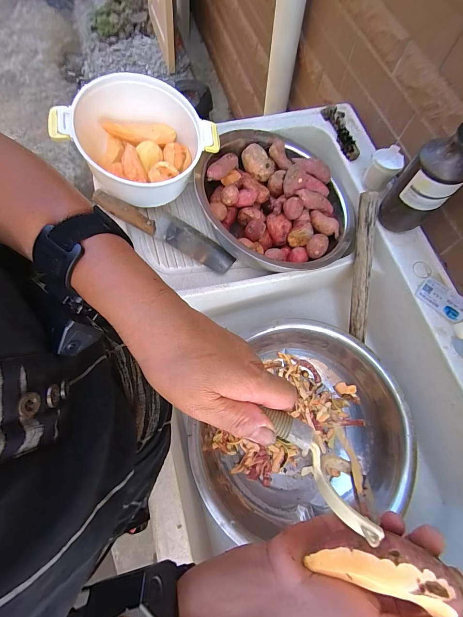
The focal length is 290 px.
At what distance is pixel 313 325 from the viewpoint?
0.604 m

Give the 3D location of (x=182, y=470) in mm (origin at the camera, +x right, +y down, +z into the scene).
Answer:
(-84, 280, 503)

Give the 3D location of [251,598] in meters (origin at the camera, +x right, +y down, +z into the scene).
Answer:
(0.013, 0.188, 0.189)

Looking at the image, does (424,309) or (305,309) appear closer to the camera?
(424,309)

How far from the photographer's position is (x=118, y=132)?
1.815 feet

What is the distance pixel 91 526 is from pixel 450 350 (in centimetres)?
57.0

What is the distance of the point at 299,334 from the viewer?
623 mm

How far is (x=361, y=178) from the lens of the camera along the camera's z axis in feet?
2.004

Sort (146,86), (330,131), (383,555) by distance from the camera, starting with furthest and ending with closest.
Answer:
(330,131) > (146,86) > (383,555)

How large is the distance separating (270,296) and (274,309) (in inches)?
2.12

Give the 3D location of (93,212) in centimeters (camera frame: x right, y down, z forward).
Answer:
(-9.9, -6.9, 20.9)

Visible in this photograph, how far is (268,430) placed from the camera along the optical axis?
19.3cm

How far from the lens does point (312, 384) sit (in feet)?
2.201

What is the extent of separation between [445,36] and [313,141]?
267 mm

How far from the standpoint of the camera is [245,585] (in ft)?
0.639

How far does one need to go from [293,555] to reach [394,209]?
0.542m

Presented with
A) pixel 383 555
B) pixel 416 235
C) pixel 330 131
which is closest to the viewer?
pixel 383 555

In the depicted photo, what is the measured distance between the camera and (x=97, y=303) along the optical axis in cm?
19.0

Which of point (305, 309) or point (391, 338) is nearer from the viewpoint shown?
point (391, 338)

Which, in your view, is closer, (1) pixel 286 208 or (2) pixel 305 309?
(1) pixel 286 208

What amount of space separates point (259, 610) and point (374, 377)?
1.658 ft

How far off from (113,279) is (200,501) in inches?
18.33

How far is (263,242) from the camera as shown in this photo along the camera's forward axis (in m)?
0.631
